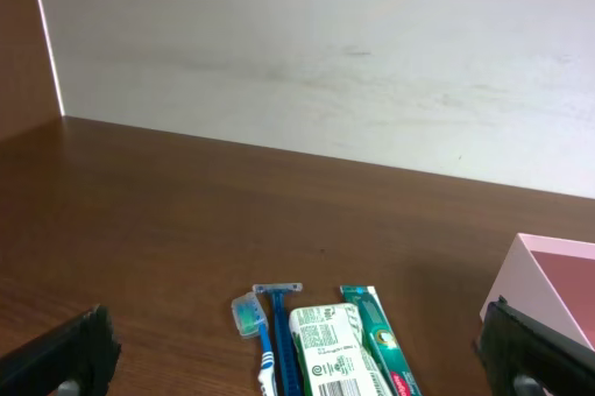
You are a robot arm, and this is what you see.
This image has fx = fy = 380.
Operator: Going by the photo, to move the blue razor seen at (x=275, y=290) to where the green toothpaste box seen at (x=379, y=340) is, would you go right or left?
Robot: right
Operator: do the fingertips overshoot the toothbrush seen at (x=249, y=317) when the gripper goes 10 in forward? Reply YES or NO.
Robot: YES
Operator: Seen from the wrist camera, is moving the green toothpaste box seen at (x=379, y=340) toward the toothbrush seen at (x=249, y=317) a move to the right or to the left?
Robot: left
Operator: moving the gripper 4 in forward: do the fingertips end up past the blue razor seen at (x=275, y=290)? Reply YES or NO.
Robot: NO
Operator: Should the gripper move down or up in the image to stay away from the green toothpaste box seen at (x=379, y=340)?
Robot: up
